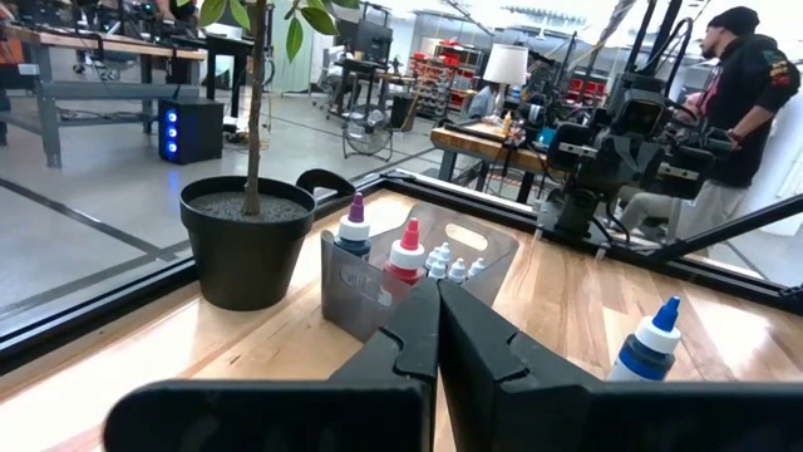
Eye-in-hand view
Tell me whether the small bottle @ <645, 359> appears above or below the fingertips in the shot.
below
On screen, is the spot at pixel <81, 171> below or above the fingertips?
above
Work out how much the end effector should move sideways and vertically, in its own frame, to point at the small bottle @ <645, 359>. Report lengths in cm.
16.9 cm to the right; 13.8 cm down
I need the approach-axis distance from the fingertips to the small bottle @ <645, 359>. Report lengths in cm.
15.3 cm
